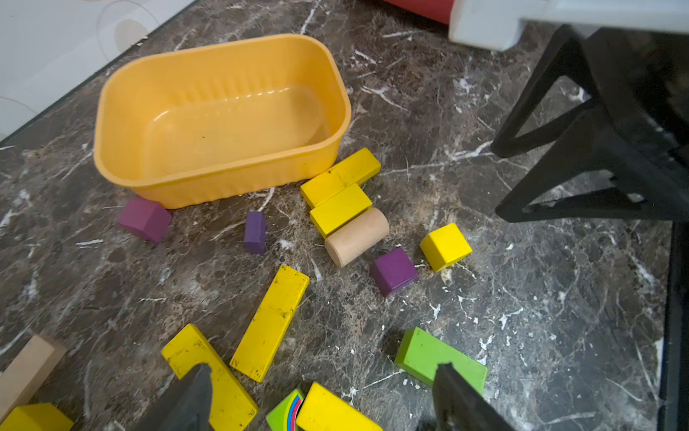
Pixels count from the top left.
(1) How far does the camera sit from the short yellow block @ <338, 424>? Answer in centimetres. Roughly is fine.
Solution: 20 cm
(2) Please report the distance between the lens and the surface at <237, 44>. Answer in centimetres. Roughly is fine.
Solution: 31 cm
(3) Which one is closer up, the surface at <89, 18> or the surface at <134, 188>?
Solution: the surface at <134, 188>
